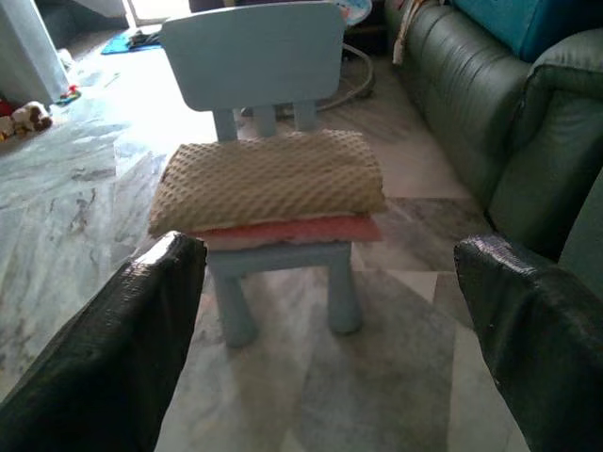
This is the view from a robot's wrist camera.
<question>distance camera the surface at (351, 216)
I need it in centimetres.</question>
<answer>70.7 centimetres</answer>
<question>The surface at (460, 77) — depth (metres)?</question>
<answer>1.083 metres</answer>
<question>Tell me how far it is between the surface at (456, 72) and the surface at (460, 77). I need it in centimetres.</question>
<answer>2.8 centimetres</answer>
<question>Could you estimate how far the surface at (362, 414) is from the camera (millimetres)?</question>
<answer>822 millimetres</answer>
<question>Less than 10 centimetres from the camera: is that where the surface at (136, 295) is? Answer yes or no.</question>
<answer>yes</answer>
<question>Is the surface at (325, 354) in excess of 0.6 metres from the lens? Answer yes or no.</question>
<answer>yes</answer>
